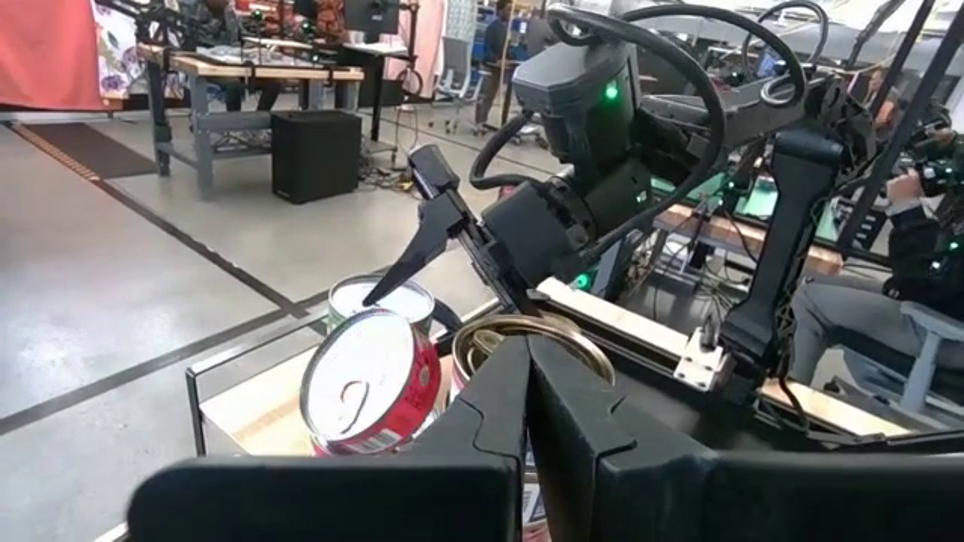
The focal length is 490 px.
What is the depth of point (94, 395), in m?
1.66
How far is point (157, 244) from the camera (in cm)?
266.4
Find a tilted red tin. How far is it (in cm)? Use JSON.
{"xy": [374, 383], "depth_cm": 31.0}
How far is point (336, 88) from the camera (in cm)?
403.5
